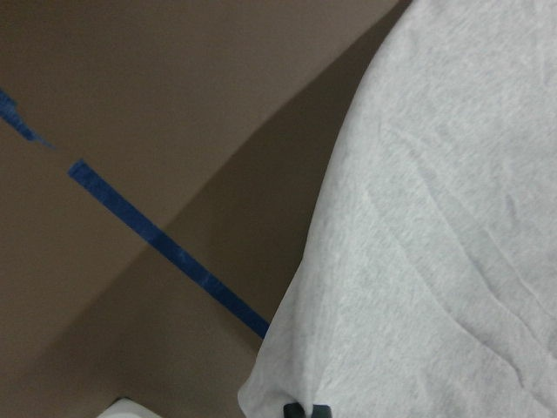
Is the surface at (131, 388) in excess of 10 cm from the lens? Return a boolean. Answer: true
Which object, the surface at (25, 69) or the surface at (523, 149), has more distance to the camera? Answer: surface at (523, 149)
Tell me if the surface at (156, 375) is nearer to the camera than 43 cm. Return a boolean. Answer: true
